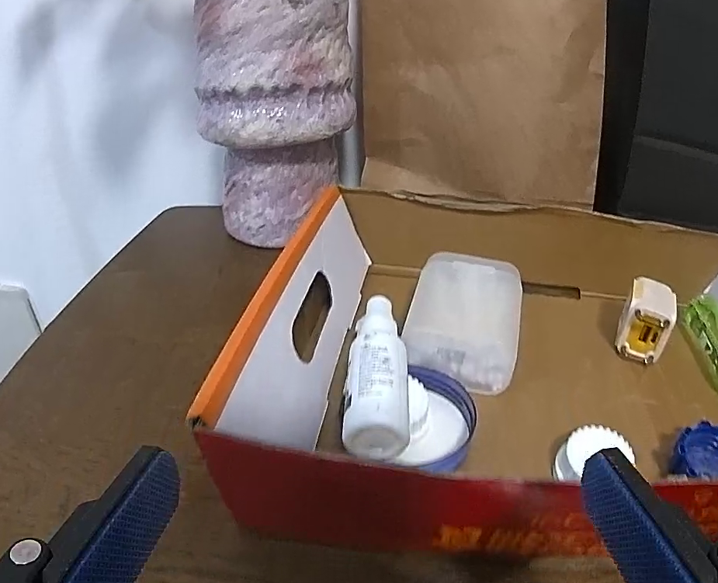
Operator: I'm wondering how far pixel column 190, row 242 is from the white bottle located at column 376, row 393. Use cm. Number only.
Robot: 29
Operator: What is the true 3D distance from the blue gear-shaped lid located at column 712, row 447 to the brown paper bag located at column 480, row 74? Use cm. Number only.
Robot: 31
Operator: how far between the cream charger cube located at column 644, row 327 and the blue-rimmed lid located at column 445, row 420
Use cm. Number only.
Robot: 15
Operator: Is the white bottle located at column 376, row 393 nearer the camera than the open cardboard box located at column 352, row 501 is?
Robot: Nope
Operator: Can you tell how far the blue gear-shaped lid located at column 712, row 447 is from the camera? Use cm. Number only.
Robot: 19
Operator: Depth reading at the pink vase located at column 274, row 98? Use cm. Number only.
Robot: 32
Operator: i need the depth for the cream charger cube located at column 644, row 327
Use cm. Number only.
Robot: 26
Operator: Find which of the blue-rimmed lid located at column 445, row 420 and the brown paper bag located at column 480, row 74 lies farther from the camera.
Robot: brown paper bag
